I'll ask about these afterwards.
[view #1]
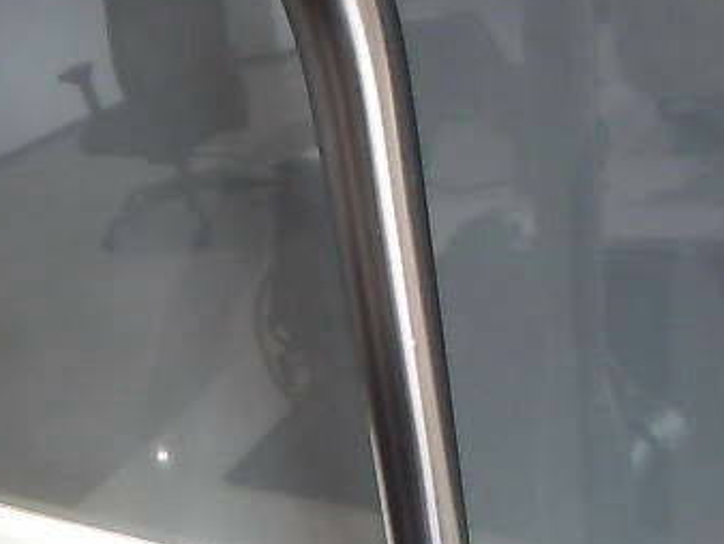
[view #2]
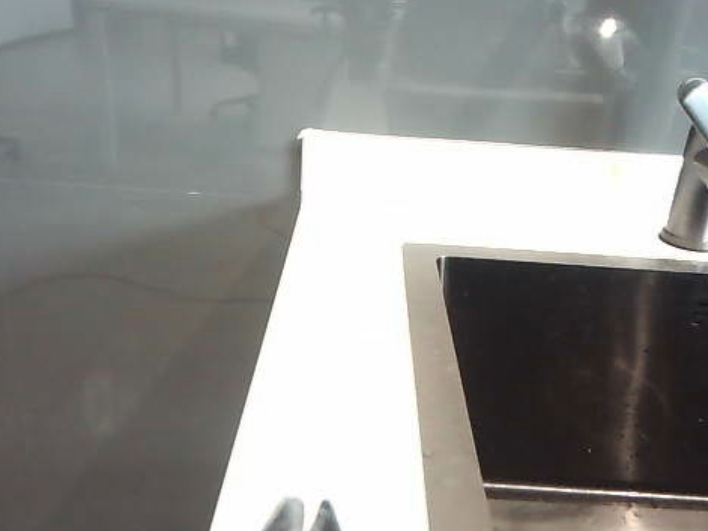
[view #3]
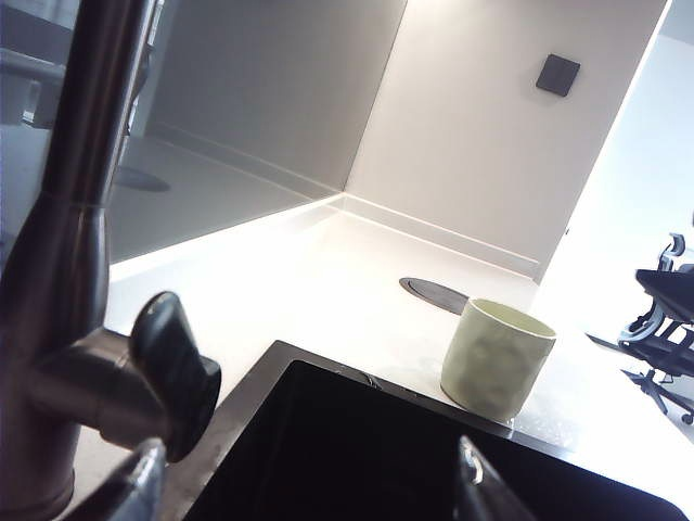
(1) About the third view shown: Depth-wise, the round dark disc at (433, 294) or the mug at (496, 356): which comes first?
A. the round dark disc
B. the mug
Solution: B
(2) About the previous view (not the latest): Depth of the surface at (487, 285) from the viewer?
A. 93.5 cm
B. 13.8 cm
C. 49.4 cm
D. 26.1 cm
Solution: C
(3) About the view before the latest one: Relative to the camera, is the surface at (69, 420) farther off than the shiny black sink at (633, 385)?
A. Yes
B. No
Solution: A
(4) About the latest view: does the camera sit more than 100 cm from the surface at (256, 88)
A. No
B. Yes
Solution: A
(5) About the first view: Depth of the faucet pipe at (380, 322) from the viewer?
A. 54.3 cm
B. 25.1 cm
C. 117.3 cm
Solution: B
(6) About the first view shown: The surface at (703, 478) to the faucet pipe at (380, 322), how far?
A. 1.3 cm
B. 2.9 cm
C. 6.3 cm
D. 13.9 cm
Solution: D
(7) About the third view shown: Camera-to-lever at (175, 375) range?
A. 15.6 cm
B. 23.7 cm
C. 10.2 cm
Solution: A
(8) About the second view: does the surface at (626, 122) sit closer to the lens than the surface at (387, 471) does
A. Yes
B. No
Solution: B
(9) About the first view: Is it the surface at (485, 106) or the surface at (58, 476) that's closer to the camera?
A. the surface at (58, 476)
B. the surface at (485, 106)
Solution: B
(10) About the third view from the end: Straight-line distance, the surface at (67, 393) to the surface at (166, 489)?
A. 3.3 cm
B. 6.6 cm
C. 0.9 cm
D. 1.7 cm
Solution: B
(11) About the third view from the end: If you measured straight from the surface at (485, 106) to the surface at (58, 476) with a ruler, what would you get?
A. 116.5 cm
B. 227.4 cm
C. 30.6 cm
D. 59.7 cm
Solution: C
